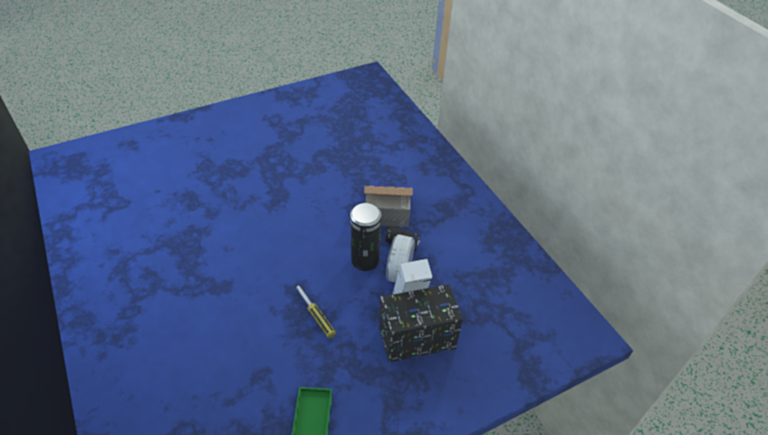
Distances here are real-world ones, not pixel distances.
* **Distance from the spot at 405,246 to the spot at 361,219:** 3.6 in
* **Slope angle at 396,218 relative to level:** 90°
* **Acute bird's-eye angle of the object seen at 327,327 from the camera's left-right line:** 56°
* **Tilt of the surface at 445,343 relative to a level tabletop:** 90°
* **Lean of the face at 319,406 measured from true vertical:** 90°
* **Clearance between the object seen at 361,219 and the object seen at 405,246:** 1.0 in
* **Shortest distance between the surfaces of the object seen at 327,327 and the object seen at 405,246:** 5.0 in
